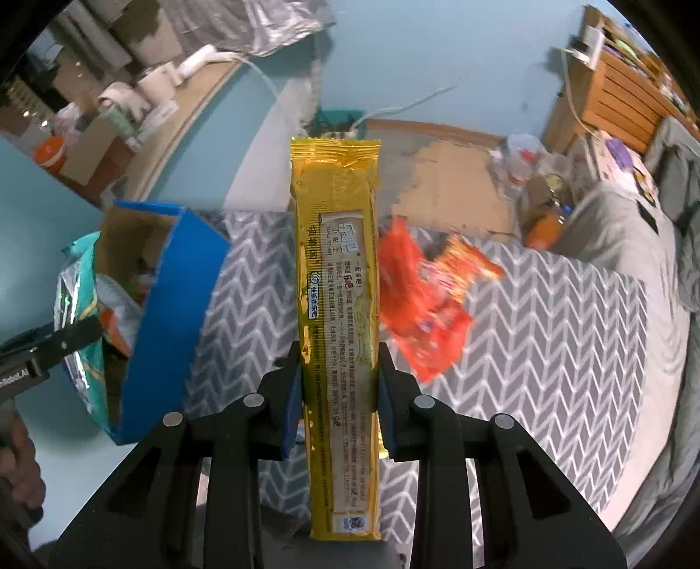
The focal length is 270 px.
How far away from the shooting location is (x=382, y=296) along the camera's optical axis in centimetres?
27.1

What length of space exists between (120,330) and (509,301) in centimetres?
45.6

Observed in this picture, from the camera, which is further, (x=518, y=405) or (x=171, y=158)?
(x=171, y=158)

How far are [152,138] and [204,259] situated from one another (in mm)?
472

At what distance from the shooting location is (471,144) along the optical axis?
112.2 centimetres

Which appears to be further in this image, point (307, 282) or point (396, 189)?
point (396, 189)

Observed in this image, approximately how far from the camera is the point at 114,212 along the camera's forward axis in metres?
0.32

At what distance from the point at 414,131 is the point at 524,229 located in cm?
73.1

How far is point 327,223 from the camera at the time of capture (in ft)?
0.36

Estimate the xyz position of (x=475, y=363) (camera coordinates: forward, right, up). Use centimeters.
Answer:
(25.6, 14.8, -8.6)

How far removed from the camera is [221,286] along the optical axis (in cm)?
34.4

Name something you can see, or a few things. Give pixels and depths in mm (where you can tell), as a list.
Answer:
- chevron mat (547, 328): 245 mm
- box (174, 315): 275 mm
- long gold snack pack (336, 285): 108 mm
- teal bag (78, 298)

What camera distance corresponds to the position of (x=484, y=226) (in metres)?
1.00

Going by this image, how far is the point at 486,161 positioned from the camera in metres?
1.08

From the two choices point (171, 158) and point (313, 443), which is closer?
point (313, 443)

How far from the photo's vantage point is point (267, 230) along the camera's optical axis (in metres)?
0.35

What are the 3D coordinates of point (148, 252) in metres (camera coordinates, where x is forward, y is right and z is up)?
(0.392, -0.340, 0.057)

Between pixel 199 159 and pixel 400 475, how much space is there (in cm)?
77.2
